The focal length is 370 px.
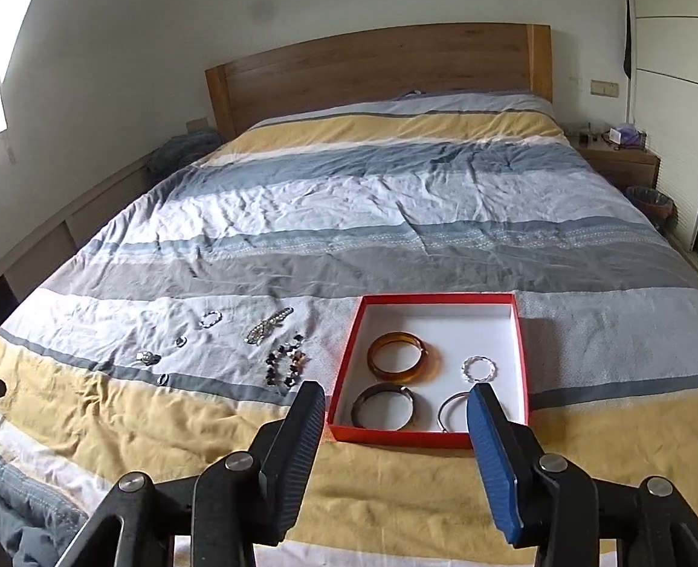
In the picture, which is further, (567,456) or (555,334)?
(555,334)

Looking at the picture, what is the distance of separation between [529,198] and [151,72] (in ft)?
7.463

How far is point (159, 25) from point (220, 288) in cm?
212.3

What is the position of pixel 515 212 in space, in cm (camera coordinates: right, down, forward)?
(35.7, -15.8, 74.0)

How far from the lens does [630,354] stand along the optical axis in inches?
14.38

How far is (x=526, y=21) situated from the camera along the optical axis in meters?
1.364

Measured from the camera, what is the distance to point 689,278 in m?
0.449

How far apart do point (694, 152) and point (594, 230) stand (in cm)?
104.9

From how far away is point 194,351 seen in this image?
1.751ft

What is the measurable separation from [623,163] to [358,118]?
1.245 m

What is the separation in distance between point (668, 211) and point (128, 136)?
9.314 feet

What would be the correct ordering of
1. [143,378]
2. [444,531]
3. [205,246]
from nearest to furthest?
[444,531] → [143,378] → [205,246]

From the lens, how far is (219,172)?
57.30 inches

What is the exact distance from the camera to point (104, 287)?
78.9 cm

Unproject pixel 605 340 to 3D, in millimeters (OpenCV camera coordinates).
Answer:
(328, 72, 393)

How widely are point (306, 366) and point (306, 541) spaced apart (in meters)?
0.236

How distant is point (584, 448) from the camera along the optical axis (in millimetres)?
290

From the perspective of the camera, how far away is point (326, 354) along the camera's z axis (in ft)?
1.599

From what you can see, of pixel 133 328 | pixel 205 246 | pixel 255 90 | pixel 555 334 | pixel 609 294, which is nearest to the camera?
pixel 555 334

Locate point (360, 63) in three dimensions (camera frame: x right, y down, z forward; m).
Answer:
(0.027, -1.118, 1.657)

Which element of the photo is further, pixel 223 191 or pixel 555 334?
pixel 223 191

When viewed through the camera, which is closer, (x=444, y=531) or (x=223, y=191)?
(x=444, y=531)

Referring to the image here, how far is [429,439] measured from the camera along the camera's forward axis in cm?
33.3
